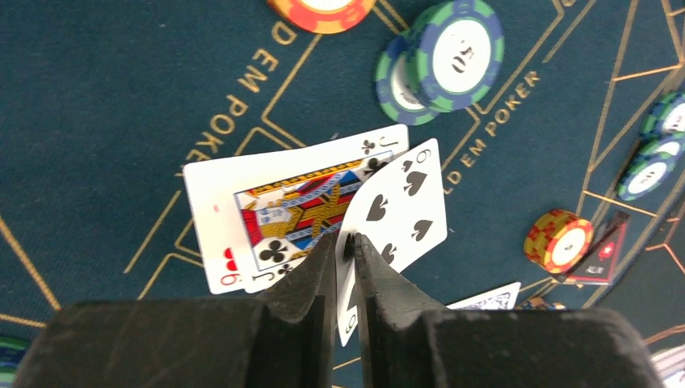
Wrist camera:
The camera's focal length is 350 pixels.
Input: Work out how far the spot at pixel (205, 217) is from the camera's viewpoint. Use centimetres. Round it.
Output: Relative to the camera, the spot at pixel (205, 217) sits at a depth of 14 centimetres.
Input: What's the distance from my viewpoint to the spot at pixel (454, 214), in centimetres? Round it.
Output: From where the picture was taken, the spot at pixel (454, 214) is about 19 centimetres away.
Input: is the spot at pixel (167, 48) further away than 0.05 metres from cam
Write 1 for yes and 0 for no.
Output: 1
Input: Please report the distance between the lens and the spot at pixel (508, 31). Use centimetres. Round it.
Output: The z-distance from the camera to the spot at pixel (508, 31) is 16 centimetres.
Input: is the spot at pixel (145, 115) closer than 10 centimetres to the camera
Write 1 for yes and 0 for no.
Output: 0
